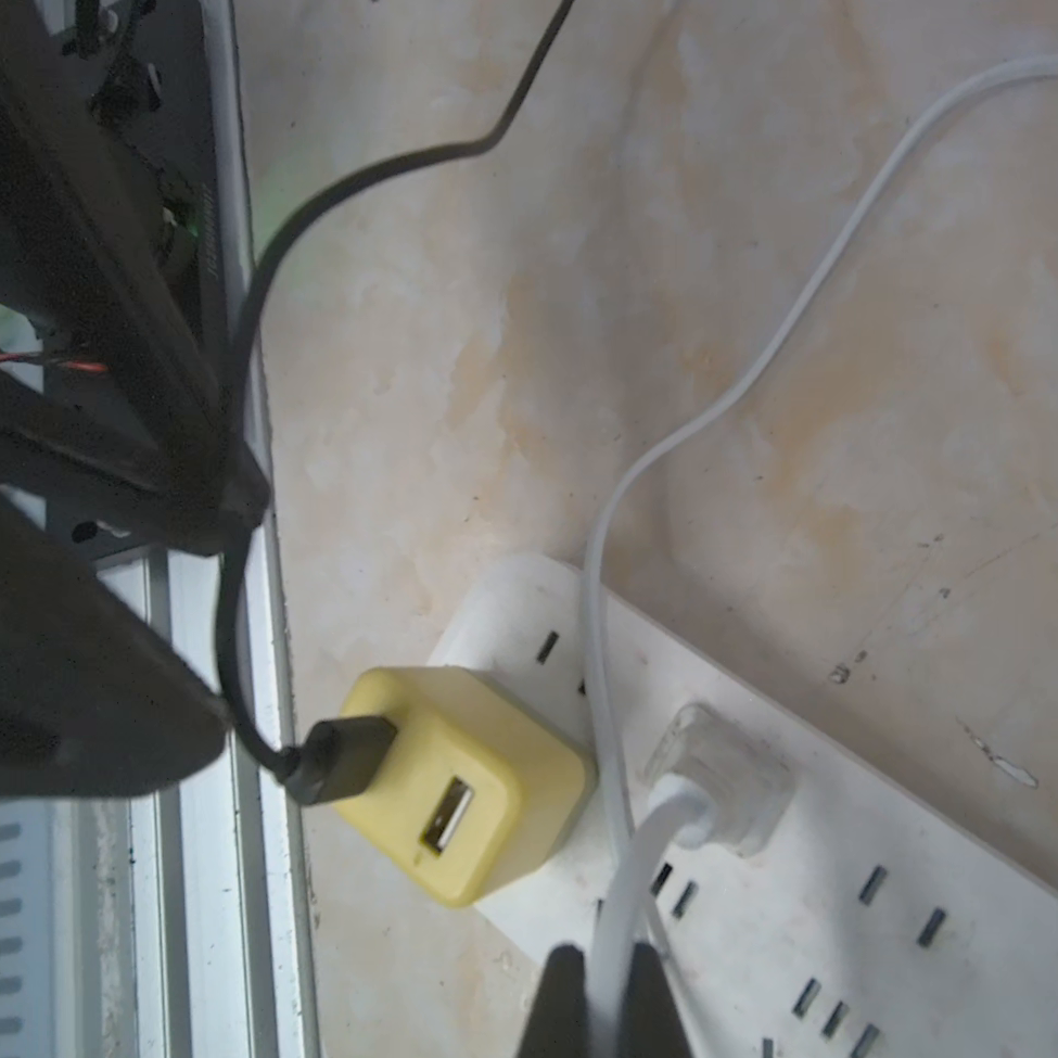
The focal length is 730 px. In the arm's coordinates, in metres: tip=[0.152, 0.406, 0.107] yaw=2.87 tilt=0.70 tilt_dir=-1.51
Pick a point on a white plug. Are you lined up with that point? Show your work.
White plug: at (721, 774)
Where the gripper would land, going straight down: (686, 853)
Error right in the image ≈ 0.008 m
Error up in the image ≈ 0.015 m
Image right, in the arm's axes = (cos(yaw), sin(yaw)) = (cos(2.87), sin(2.87)) = (-0.963, 0.268)
Image up, in the arm's axes = (-sin(yaw), cos(yaw)) = (-0.268, -0.963)
Move = error right × image right + error up × image up = 0.008 × (-0.963, 0.268) + 0.015 × (-0.268, -0.963) = (-0.012, -0.012) m
Goal = tip + move = (0.152, 0.406) + (-0.012, -0.012) = (0.140, 0.394) m
Length of the move = √((-0.012)² + (-0.012)²) = 0.017 m
Lined up (within 0.02 m)? 0.017 < 0.02, so yes
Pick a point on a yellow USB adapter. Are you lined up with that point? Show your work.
Yellow USB adapter: at (464, 785)
Where the gripper would land, going straight down: (686, 853)
Error right in the image ≈ -0.034 m
Error up in the image ≈ 0.014 m
Image right, in the arm's axes = (cos(yaw), sin(yaw)) = (cos(2.87), sin(2.87)) = (-0.963, 0.268)
Image up, in the arm's axes = (-sin(yaw), cos(yaw)) = (-0.268, -0.963)
Move = error right × image right + error up × image up = -0.034 × (-0.963, 0.268) + 0.014 × (-0.268, -0.963) = (0.029, -0.023) m
Goal = tip + move = (0.152, 0.406) + (0.029, -0.023) = (0.181, 0.383) m
Length of the move = √(0.029² + (-0.023)²) = 0.037 m
Lined up (within 0.02 m)? 0.037 ≥ 0.02, so no
